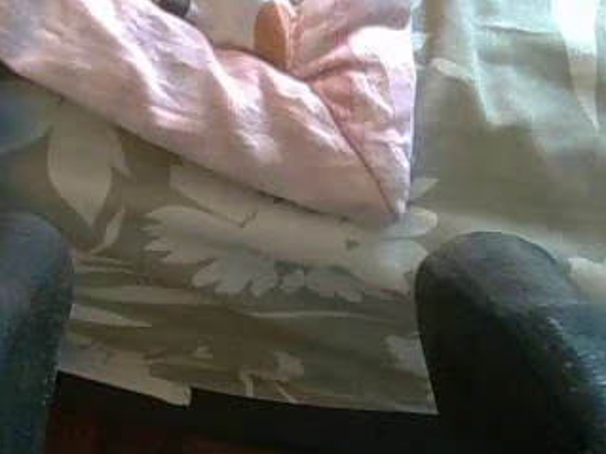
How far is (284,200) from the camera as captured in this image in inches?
11.45

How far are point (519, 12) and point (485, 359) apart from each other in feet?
0.85

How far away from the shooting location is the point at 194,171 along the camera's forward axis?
0.28 metres

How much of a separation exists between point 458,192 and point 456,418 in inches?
8.53

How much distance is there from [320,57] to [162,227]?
0.09 meters

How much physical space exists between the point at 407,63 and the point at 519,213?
0.238 feet

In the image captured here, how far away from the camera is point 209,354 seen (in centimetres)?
40.9

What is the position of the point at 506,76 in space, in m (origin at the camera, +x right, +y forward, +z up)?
(0.075, 0.306, 0.056)

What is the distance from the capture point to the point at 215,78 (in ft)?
0.89

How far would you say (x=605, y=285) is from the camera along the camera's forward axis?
1.044 feet

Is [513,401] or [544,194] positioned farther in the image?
[544,194]

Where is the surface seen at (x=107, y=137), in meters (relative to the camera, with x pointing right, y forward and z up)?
(-0.071, 0.274, 0.032)

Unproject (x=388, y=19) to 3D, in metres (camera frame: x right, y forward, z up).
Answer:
(0.030, 0.289, 0.075)

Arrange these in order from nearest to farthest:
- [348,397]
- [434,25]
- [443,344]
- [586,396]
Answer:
1. [586,396]
2. [443,344]
3. [434,25]
4. [348,397]

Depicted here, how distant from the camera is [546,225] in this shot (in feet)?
1.02

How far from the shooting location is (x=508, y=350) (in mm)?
80

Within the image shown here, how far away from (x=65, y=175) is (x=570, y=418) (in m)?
0.24

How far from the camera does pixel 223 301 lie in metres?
0.35

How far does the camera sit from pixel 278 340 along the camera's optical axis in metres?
0.38

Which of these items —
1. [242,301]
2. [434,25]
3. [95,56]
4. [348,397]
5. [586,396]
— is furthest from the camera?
[348,397]

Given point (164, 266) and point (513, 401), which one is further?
point (164, 266)

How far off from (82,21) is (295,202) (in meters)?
0.10

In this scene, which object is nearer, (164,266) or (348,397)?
(164,266)
